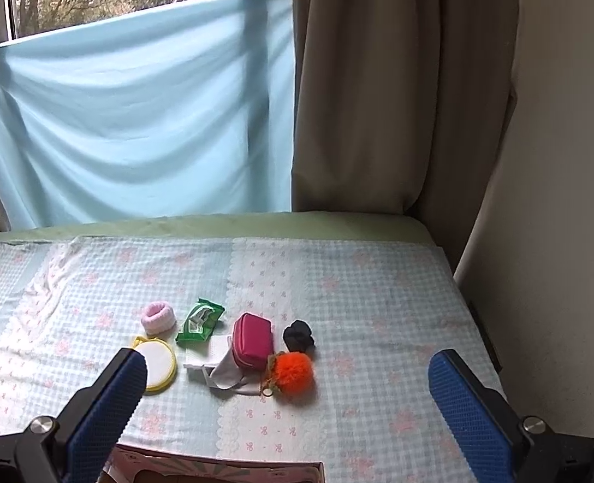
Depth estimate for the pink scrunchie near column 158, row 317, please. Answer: Roughly 60.6 cm.
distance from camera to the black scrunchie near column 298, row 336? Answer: Roughly 59.7 cm.
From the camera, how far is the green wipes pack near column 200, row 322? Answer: Roughly 62.3 cm.
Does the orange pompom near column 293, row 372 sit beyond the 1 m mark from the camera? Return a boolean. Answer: False
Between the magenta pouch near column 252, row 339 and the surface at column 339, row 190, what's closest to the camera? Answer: The magenta pouch near column 252, row 339.
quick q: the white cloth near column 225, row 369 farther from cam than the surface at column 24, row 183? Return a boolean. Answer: False
